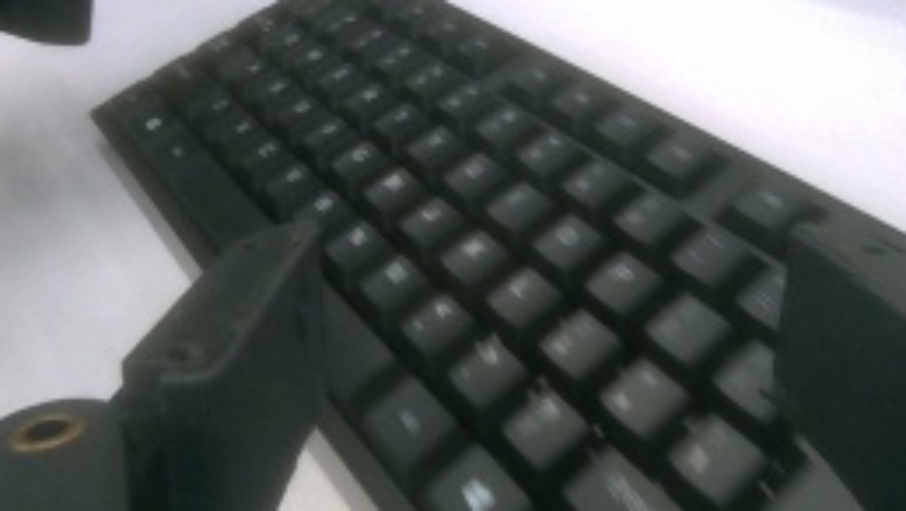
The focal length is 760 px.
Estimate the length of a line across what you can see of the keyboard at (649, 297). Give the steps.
Real size ≈ 12.4 cm
Opposite edges: (374, 501), (801, 185)
Apparent size = √((801 − 374)² + (501 − 185)²) = 531 px
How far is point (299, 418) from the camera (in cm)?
8.9
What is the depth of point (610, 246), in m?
0.19
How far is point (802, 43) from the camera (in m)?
0.26
